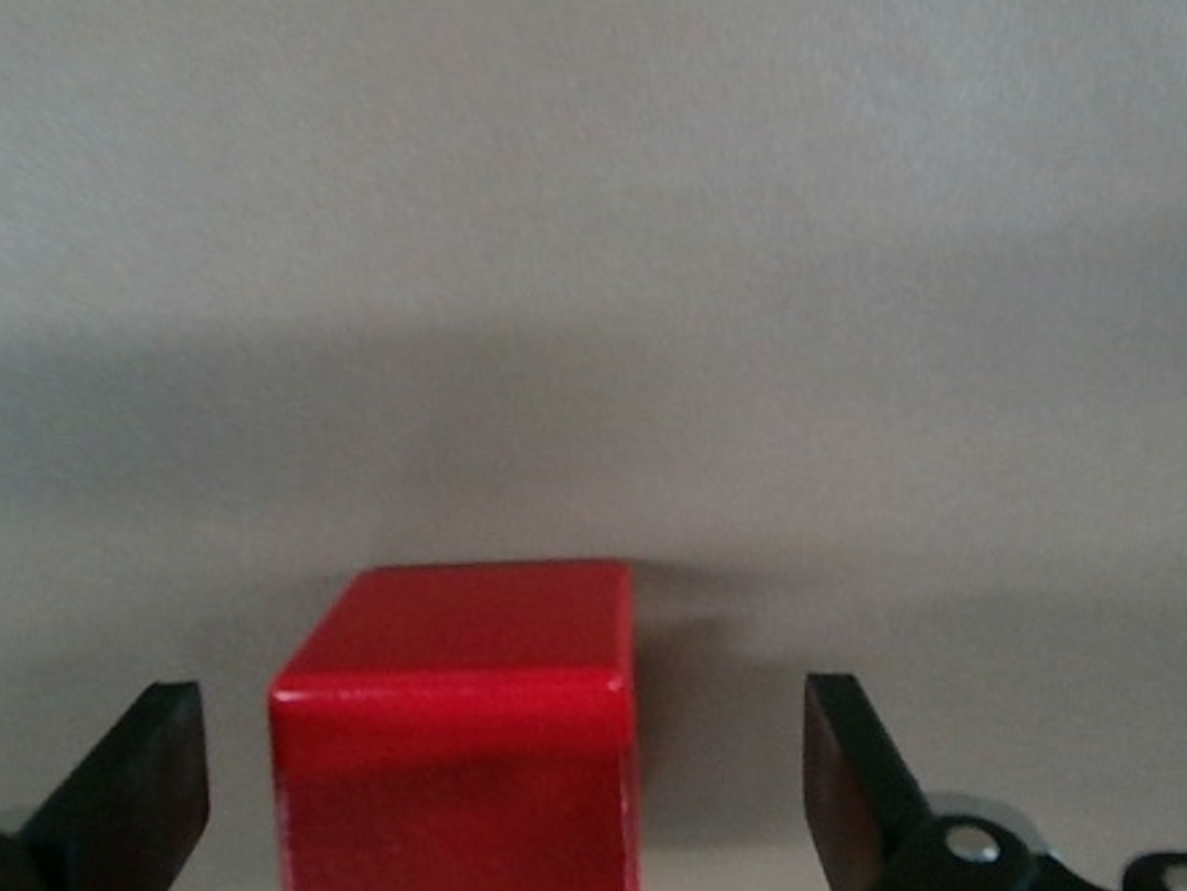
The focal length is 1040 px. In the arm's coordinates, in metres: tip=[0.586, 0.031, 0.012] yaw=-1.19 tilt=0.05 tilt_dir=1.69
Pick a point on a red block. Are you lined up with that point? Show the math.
Red block: pixel (458, 747)
Where the gripper would land: (510, 700)
Error right in the image: about -0.004 m
Error up in the image: about 0.006 m (measured parallel to the ground, though from here the point appears below the landing spot)
Image right, in the arm's axes = (cos(yaw), sin(yaw)) = (cos(-1.19), sin(-1.19)) = (0.372, -0.928)
Image up, in the arm's axes = (-sin(yaw), cos(yaw)) = (0.928, 0.372)
Move = error right * image right + error up * image up = -0.004 * (0.372, -0.928) + 0.006 * (0.928, 0.372) = (0.004, 0.006) m
Goal = tip + move = (0.586, 0.031) + (0.004, 0.006) = (0.590, 0.037) m
Distance to move = sqrt(0.004^2 + 0.006^2) = 0.007 m
Lined up (within 0.02 m)? 0.007 < 0.02, so yes
